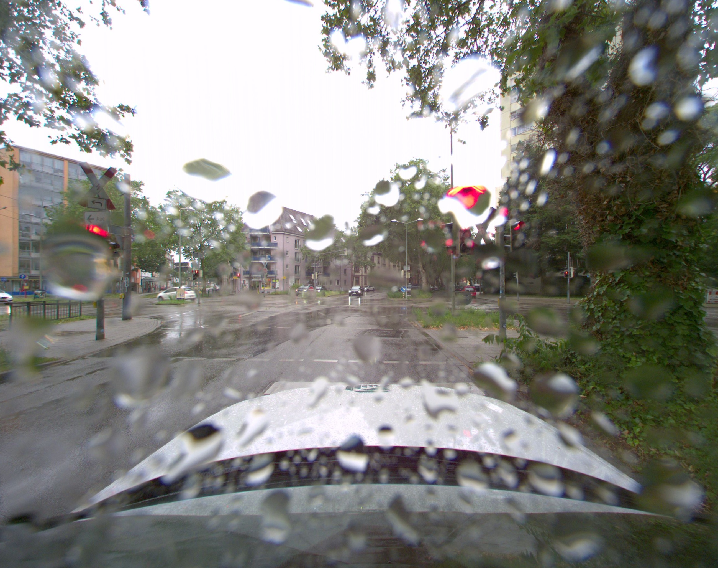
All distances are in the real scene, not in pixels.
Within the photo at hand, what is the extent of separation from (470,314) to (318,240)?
5436cm

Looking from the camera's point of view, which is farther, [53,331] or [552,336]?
[53,331]

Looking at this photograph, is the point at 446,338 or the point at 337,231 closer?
the point at 446,338

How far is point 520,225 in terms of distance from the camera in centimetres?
683

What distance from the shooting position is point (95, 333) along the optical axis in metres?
8.77

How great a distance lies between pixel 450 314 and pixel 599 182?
8770mm

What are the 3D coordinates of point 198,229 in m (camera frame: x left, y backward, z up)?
(22.97, -37.24, 7.23)

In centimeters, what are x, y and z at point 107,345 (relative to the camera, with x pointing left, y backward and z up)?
(660, -691, -161)

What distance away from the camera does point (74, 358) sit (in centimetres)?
565

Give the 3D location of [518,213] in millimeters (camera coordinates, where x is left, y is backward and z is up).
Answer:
(-3833, -6673, 1694)

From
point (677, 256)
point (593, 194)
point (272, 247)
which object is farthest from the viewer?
point (272, 247)

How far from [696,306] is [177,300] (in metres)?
40.9

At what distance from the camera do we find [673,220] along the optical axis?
2464 cm

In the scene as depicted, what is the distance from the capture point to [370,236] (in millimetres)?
37834

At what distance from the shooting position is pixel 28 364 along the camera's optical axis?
5074 millimetres

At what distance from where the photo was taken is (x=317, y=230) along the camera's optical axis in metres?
56.7

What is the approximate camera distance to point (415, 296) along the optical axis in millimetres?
32018

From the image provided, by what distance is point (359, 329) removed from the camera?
28.6ft

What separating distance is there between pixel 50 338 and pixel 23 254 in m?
55.8

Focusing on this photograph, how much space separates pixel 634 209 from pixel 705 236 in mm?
5799

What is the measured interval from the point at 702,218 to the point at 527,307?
31037 mm

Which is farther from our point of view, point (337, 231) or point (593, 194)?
point (337, 231)

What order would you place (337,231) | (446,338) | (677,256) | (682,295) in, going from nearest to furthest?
(446,338) < (682,295) < (677,256) < (337,231)
